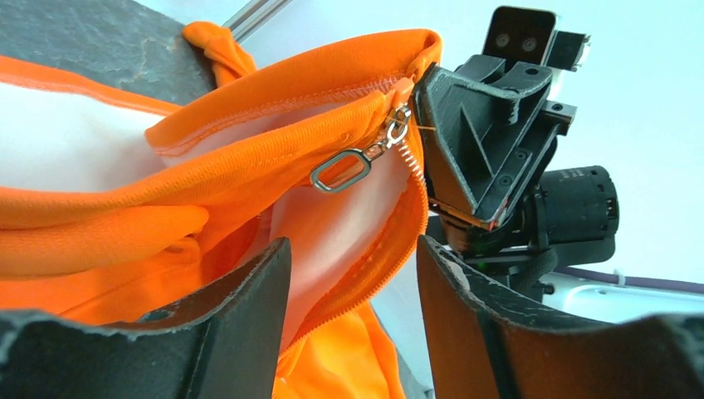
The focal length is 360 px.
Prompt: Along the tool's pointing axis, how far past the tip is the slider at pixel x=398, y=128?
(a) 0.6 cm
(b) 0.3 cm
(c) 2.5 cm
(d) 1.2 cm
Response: (c)

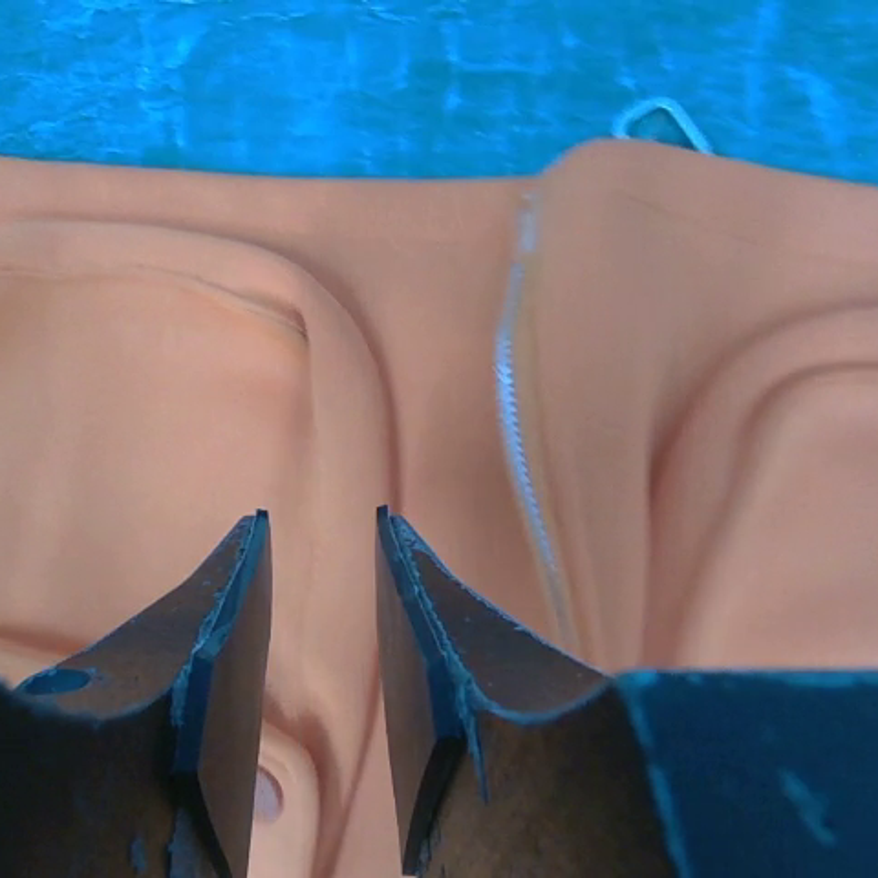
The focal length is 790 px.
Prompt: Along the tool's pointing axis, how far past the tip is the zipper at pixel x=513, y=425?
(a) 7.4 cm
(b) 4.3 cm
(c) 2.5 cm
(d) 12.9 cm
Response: (b)

